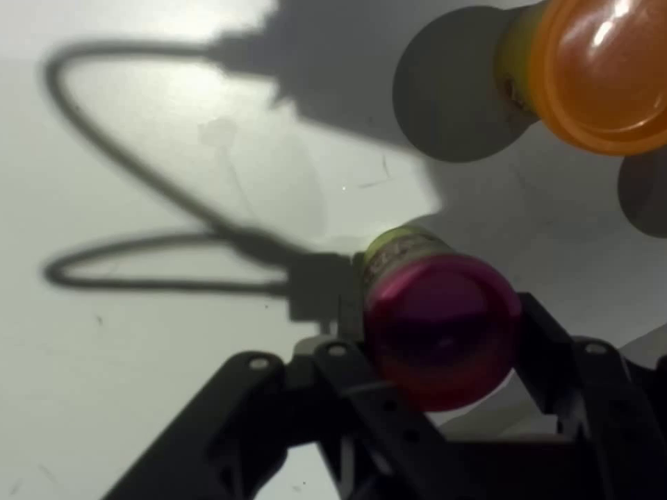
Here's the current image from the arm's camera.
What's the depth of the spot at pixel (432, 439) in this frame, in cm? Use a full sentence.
In this image, the depth of the spot at pixel (432, 439) is roughly 9 cm.
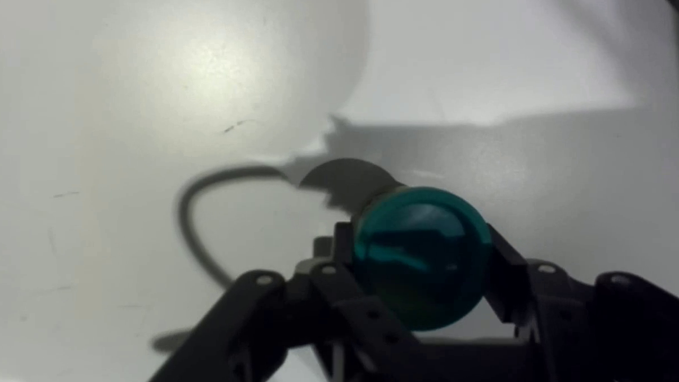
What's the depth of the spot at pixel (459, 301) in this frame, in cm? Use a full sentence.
In this image, the depth of the spot at pixel (459, 301) is roughly 15 cm.
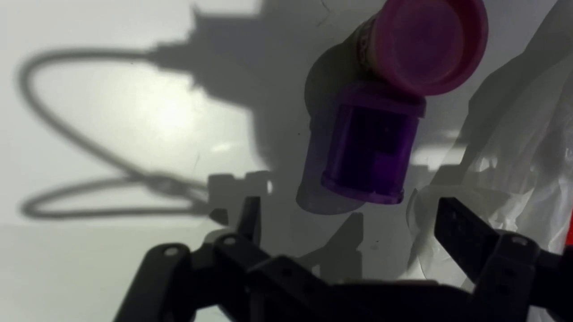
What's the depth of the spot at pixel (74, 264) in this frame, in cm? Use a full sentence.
In this image, the depth of the spot at pixel (74, 264) is roughly 19 cm.
